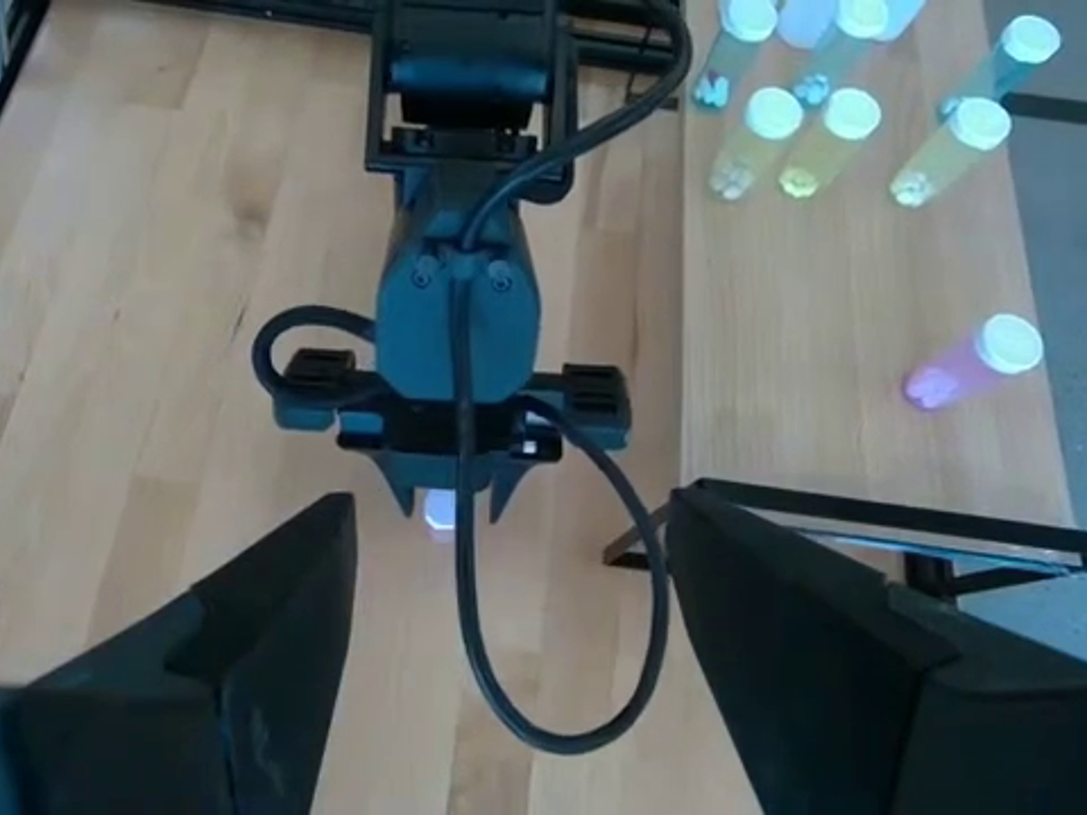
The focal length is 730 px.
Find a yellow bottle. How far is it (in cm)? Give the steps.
Position in the image: (827, 146)
Endpoints: (790, 196), (868, 93)
Apparent size = √((868 - 790)² + (196 - 93)²) = 129 px
Physical size ≈ 6.4 cm
Distance = focal length · physical size / apparent size = 730 · 6.4 / 129 = 36.2 cm
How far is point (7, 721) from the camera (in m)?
0.034
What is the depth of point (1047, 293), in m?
1.563
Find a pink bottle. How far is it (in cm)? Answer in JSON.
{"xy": [999, 352], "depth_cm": 31.6}
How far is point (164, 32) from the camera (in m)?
0.623
